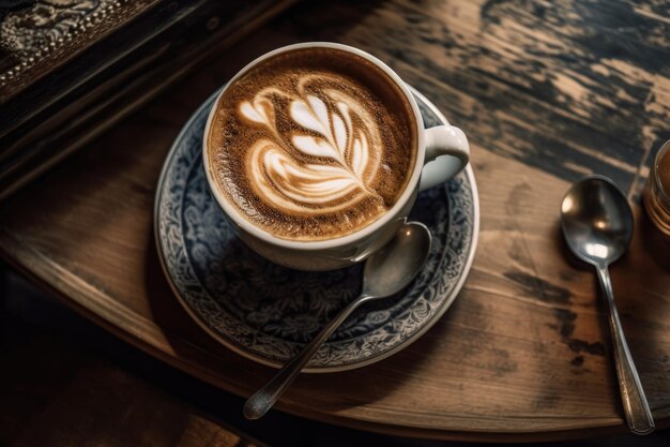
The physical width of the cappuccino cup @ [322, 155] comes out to 101 mm.
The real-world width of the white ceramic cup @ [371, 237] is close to 96 mm.
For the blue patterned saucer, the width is 141 mm.
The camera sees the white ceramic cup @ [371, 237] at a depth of 402 mm.
